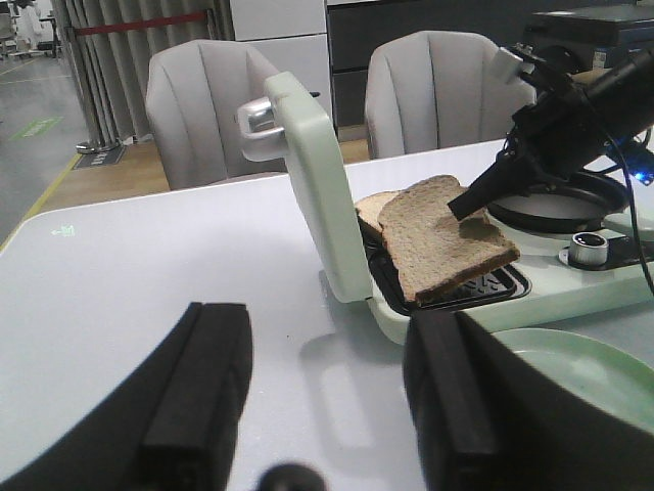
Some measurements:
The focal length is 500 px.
1. Need the camera-distance difference: the spot at pixel (209, 129) minus the spot at pixel (22, 443).
A: 128 centimeters
B: 224 centimeters
C: 73 centimeters
A
2. please estimate depth for the spot at pixel (69, 310)
A: 94 centimeters
B: 147 centimeters
C: 60 centimeters
C
3. In terms of distance to the camera, which is greater: the spot at pixel (201, 43) or the spot at pixel (97, 301)?
A: the spot at pixel (201, 43)
B: the spot at pixel (97, 301)
A
4. how far away is the spot at pixel (434, 433) from the camera in this shot
A: 15 centimeters
B: 9 centimeters
C: 5 centimeters
B
5. Quick one: depth of the spot at pixel (476, 395)?
A: 13 centimeters
B: 9 centimeters
B
6. Distance between the spot at pixel (201, 43) and the spot at pixel (434, 433) please
A: 177 centimeters
B: 285 centimeters
A
